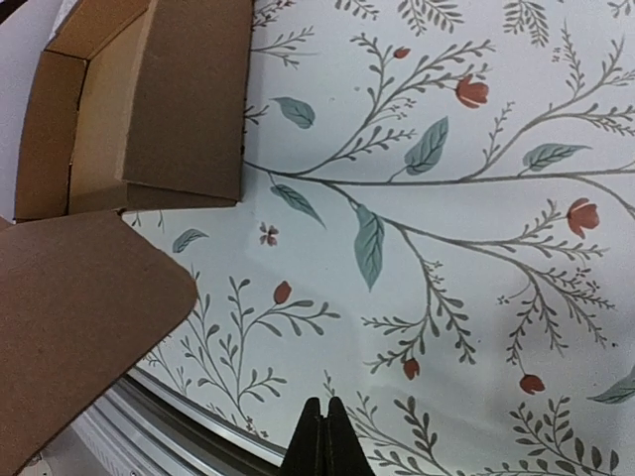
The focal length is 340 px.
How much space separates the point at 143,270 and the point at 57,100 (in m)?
0.315

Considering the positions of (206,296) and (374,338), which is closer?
(374,338)

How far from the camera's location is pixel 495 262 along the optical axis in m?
0.099

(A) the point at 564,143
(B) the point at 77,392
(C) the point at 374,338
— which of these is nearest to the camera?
(B) the point at 77,392

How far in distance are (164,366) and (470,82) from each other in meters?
0.219

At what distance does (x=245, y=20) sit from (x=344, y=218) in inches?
4.70

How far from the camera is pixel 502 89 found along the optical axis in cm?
9.7

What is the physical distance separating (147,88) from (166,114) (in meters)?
0.013

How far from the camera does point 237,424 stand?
15.4 cm

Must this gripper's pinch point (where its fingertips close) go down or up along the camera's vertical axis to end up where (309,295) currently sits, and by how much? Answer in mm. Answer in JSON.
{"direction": "up", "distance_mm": 29}

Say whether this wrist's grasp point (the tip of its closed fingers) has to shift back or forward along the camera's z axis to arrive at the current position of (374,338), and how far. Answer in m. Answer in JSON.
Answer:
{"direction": "forward", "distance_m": 0.026}

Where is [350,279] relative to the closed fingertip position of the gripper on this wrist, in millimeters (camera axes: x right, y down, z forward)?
(11, -37, 32)

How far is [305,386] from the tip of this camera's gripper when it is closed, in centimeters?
4.3

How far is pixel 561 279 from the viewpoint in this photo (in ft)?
0.288

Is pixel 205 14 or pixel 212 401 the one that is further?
pixel 212 401

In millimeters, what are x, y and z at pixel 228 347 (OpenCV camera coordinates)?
(-45, 55, 157)

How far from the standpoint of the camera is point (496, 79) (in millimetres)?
98

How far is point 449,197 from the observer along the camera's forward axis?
10.8 centimetres

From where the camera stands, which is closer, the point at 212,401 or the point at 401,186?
the point at 401,186

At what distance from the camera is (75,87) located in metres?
0.267

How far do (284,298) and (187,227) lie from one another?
73 mm

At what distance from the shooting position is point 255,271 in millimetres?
148

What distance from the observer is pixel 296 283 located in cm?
13.8

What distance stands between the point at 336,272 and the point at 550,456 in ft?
0.359

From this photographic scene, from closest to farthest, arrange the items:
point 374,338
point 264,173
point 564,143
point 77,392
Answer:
point 77,392 → point 564,143 → point 374,338 → point 264,173

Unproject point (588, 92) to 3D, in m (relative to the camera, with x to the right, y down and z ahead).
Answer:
(0.091, -0.048, 0.081)

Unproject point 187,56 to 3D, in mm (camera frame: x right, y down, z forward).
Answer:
(-54, -74, 119)
